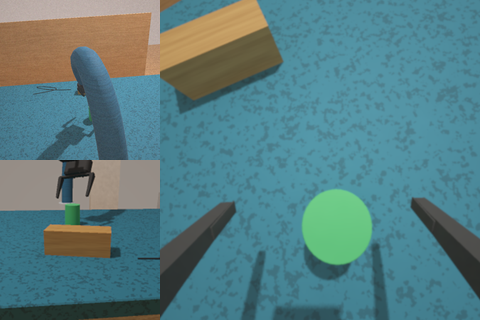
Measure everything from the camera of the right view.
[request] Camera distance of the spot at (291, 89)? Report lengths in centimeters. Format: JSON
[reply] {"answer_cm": 24.0}
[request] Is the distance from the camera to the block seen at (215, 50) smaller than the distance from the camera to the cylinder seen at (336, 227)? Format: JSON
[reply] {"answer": false}
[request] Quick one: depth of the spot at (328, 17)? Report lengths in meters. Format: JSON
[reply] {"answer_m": 0.262}
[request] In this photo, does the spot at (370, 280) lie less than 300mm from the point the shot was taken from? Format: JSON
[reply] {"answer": true}
